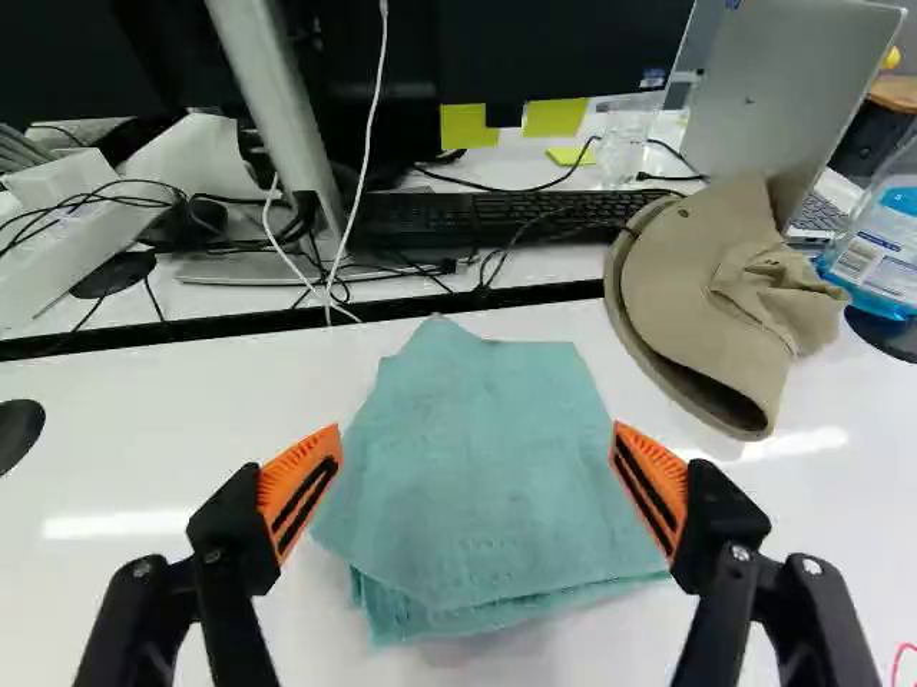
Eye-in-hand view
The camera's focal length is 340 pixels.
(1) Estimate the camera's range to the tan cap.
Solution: About 31.6 cm.
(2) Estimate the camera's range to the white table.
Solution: About 27.2 cm.
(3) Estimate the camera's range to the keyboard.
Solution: About 40.9 cm.
